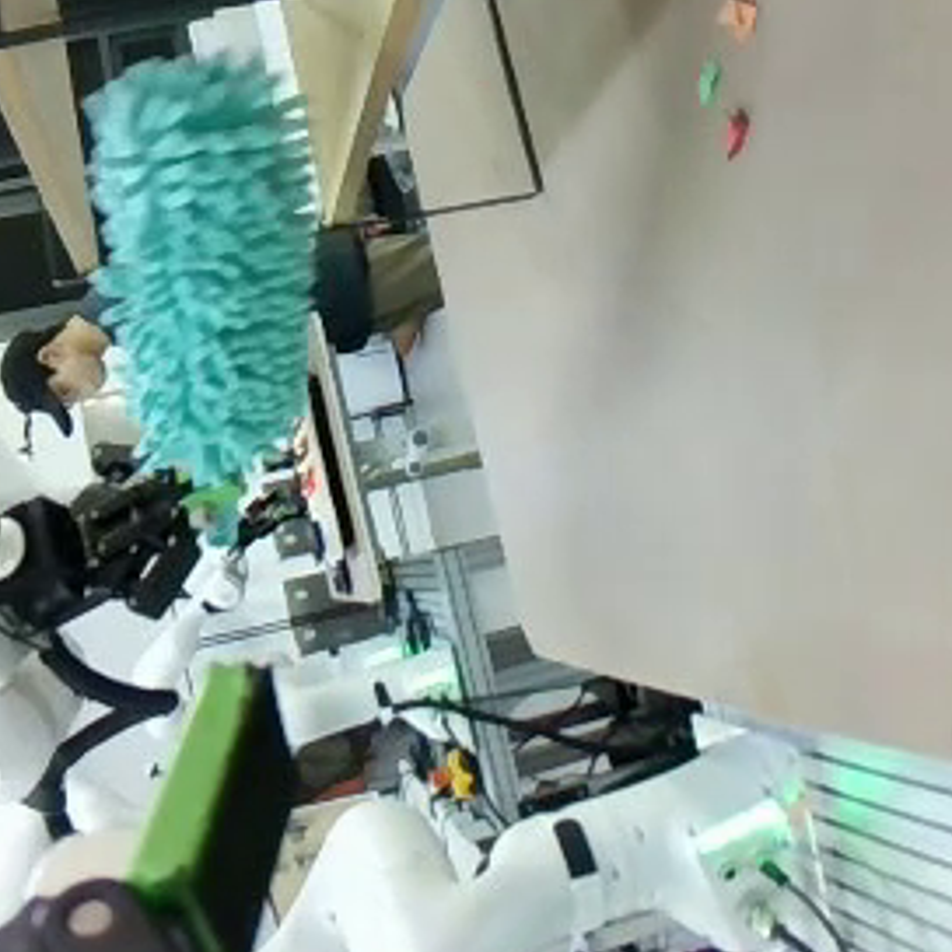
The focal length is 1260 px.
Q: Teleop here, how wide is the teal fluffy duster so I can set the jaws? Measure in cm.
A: 10.5 centimeters.
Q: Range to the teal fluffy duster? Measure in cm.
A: 55.4 centimeters.
